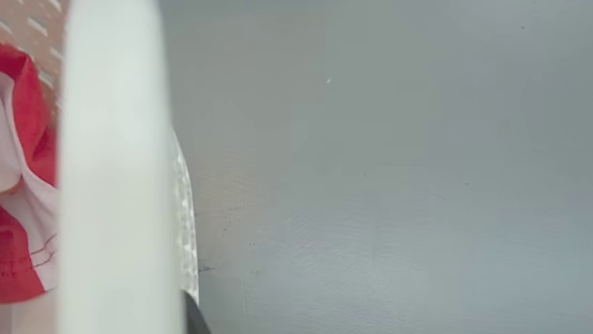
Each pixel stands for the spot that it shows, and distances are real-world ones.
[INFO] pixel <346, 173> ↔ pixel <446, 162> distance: 0.064m
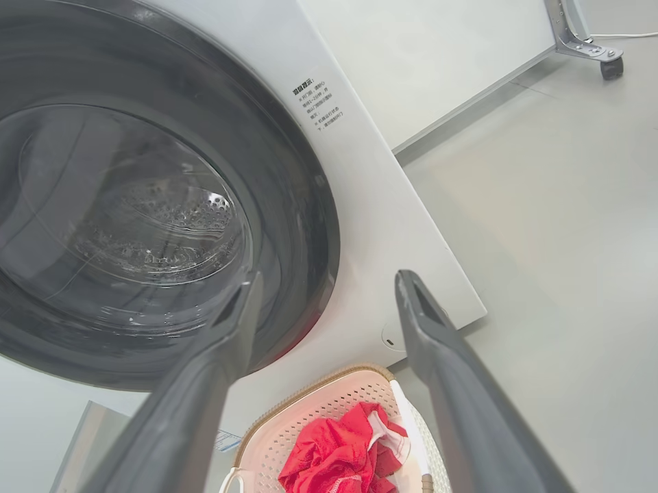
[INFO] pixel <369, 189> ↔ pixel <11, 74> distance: 0.338m
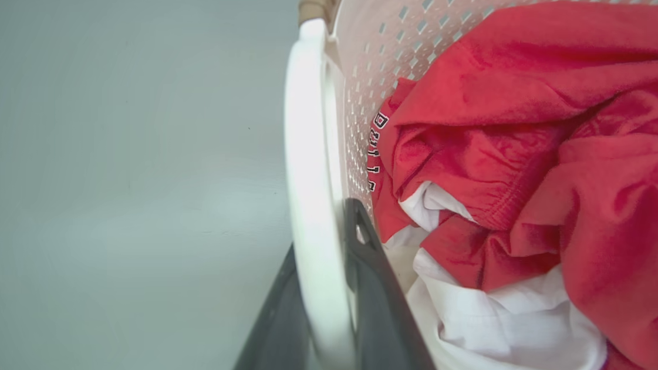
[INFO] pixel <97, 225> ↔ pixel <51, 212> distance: 0.062m
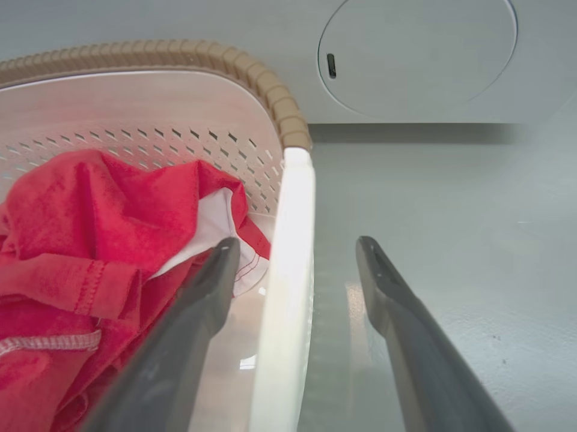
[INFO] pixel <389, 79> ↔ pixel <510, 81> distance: 0.079m
